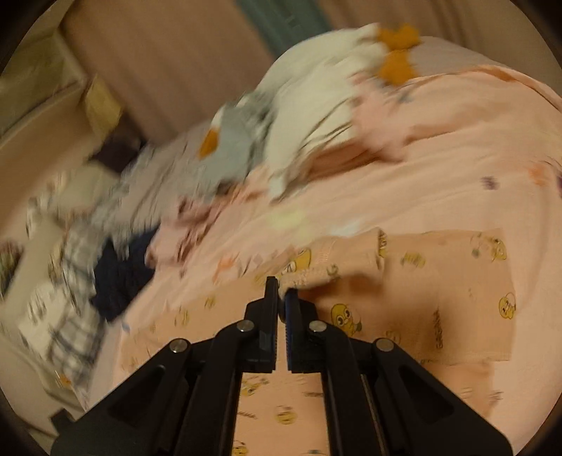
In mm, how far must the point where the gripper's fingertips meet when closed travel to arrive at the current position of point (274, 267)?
210

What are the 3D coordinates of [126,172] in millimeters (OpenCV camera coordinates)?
(-826, -300, 899)

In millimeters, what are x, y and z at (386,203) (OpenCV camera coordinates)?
(158, -39, 299)

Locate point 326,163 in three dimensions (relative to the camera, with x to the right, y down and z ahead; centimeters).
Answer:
(7.7, -11.2, 35.4)

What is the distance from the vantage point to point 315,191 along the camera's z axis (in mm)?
381

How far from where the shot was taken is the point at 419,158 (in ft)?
1.018

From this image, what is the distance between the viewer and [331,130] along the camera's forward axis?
0.995 feet

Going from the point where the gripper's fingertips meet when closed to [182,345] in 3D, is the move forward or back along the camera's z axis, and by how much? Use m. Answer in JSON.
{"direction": "back", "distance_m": 0.064}

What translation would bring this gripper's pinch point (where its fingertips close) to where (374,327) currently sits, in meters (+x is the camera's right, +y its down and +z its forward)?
(0.099, 0.071, 0.072)

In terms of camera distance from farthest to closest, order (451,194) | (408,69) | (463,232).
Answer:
(408,69)
(451,194)
(463,232)

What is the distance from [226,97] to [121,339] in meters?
1.231

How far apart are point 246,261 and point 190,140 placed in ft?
3.093

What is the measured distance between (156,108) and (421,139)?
1.430 metres

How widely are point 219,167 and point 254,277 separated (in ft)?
0.988

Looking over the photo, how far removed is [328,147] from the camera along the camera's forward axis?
12.31 inches

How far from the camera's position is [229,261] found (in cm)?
39.6

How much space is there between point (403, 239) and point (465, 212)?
0.350 feet

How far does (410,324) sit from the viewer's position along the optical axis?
18.3 centimetres

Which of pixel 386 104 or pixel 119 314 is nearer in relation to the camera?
pixel 386 104

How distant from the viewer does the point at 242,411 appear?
198 mm

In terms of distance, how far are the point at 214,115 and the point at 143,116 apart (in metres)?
0.528

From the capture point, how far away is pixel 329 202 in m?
0.353

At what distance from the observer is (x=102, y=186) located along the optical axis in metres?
0.831

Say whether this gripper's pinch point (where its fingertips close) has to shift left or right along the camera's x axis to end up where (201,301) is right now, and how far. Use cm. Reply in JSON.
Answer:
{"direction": "left", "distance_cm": 15.1}

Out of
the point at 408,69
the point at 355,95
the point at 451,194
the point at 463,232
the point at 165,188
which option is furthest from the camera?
the point at 165,188

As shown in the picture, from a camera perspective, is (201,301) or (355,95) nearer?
(355,95)
